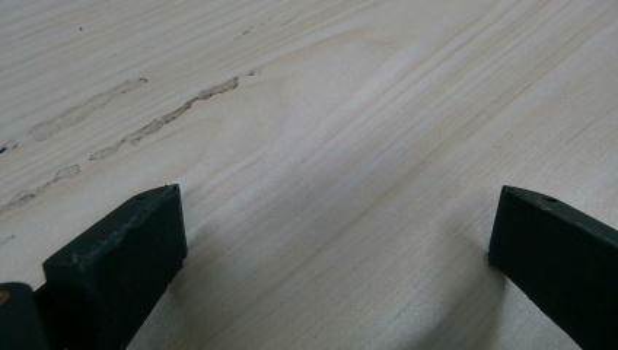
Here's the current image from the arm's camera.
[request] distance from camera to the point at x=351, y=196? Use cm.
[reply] 11.0 centimeters.
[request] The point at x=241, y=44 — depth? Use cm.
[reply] 14.1 centimeters.
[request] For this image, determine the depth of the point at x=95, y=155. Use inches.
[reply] 4.5 inches.
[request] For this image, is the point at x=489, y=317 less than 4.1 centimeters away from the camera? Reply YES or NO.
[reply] NO.
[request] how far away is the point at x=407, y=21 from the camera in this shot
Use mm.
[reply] 148 millimeters.
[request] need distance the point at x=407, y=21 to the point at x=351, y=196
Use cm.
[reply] 9.4 centimeters.
